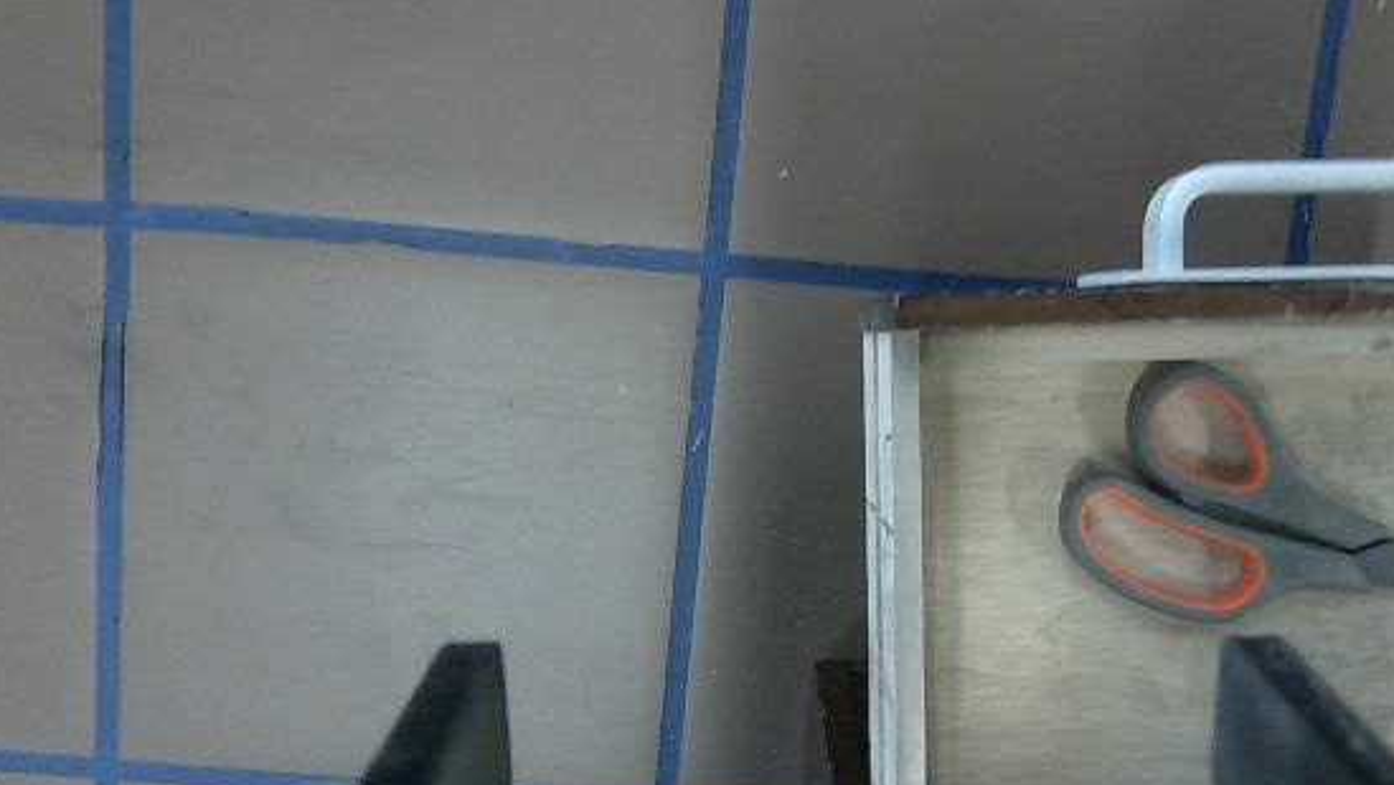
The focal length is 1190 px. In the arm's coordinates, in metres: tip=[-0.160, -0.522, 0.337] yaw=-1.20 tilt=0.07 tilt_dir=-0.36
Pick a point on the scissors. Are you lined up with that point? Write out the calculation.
Scissors: pixel (1227, 529)
Where the gripper would land: (784, 331)
Offset right in the image: about 0.135 m
Offset up in the image: about -0.049 m
Image right, in the arm's axes = (cos(yaw), sin(yaw)) = (cos(-1.20), sin(-1.20)) = (0.362, -0.932)
Image up, in the arm's axes = (-sin(yaw), cos(yaw)) = (0.932, 0.362)
Move = offset right * image right + offset up * image up = 0.135 * (0.362, -0.932) + (-0.049) * (0.932, 0.362) = (0.003, -0.144) m
New position = tip + move = (-0.160, -0.522) + (0.003, -0.144) = (-0.157, -0.666) m
Distance to move = sqrt(0.003^2 + (-0.144)^2) = 0.144 m
Lined up (within 0.02 m)? 0.144 >= 0.02, so no
